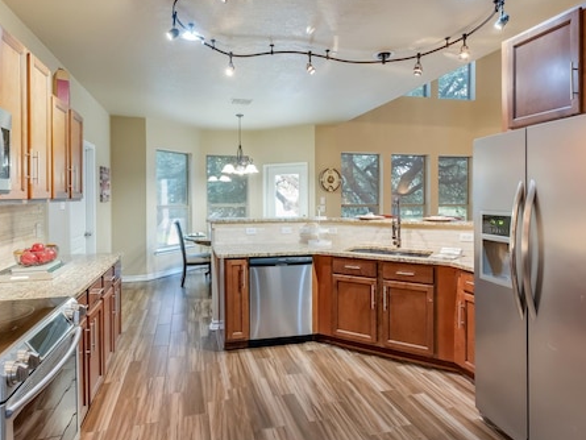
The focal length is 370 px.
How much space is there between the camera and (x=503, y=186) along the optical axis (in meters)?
2.10

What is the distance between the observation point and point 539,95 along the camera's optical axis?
201 cm

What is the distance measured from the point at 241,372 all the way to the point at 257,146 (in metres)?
4.88

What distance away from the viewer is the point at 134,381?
277 cm

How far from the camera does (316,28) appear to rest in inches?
108

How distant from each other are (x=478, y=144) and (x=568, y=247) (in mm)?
782

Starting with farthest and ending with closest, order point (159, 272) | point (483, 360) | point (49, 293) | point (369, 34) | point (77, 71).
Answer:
point (159, 272) > point (77, 71) > point (369, 34) > point (483, 360) > point (49, 293)

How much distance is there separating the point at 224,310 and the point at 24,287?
1.68 metres

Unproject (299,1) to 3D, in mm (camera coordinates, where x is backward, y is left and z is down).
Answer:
(-2345, -38, -1438)

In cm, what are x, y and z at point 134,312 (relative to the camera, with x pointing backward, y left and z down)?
(-431, 188, 109)

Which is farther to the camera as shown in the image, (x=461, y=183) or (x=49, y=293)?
(x=461, y=183)

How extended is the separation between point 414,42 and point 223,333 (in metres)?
3.13

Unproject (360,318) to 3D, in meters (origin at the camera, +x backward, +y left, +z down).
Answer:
(-3.35, -0.59, 0.86)

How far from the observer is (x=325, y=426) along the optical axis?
7.57 ft

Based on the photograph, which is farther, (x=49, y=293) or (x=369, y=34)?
(x=369, y=34)

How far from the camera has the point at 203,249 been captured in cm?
666

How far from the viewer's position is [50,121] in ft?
7.62

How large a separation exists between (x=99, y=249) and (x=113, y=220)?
0.67 metres

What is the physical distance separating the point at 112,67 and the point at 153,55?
59cm

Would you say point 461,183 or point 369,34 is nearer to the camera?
point 369,34

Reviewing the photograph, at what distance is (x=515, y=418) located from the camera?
2117 millimetres

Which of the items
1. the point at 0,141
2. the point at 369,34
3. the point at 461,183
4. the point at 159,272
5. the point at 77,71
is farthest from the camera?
the point at 461,183

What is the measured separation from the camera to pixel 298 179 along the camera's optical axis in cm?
688
